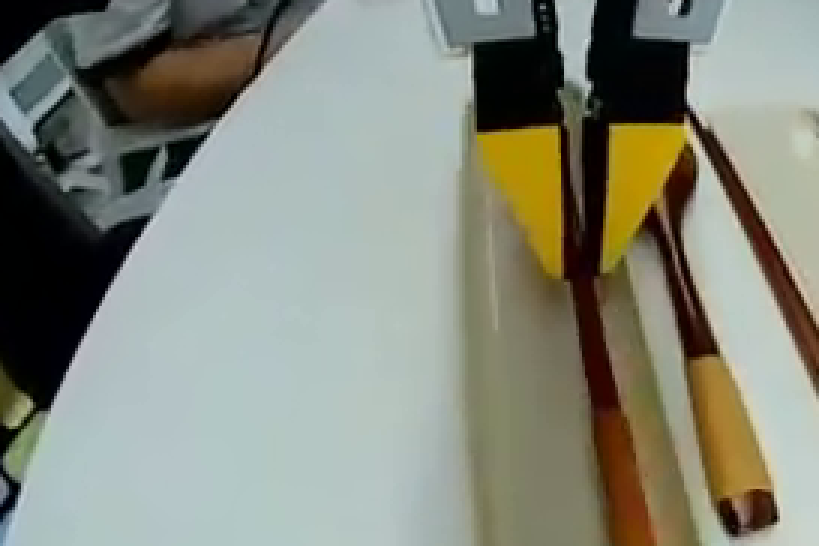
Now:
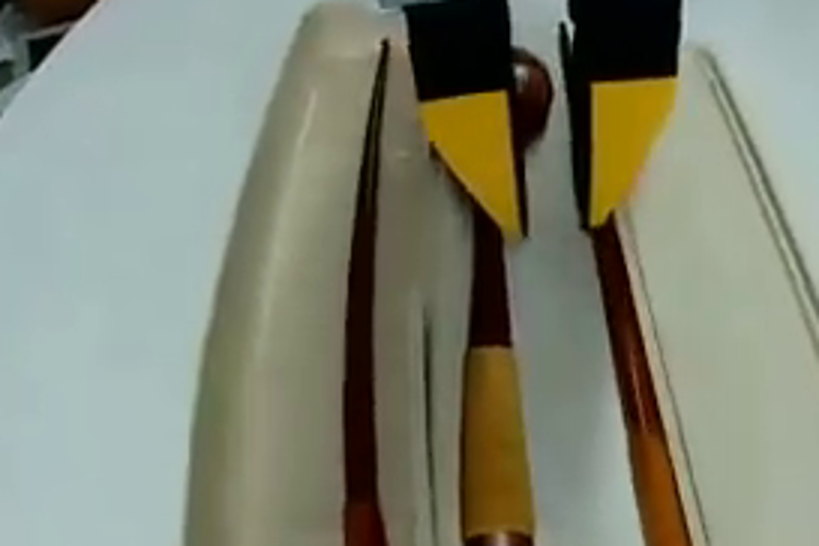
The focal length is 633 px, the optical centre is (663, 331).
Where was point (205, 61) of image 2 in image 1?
[365, 150]
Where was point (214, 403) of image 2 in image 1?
[464, 425]
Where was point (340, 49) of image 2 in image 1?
hidden
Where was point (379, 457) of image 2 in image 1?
[628, 448]
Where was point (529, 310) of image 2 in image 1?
[725, 324]
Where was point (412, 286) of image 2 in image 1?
[625, 315]
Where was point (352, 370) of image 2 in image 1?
[590, 384]
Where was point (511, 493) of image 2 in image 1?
[746, 460]
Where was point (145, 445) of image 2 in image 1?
[397, 467]
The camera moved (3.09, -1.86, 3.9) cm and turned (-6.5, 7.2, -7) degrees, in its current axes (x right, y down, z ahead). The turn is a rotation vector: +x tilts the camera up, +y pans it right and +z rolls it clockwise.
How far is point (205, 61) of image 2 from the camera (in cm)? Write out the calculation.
In image 1: (365, 150)
Lens distortion: too large to triangulate
Depth by eye ≈ 18.6 cm
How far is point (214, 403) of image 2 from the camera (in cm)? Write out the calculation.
In image 1: (464, 425)
Lens distortion: too large to triangulate
Depth by eye ≈ 12.6 cm
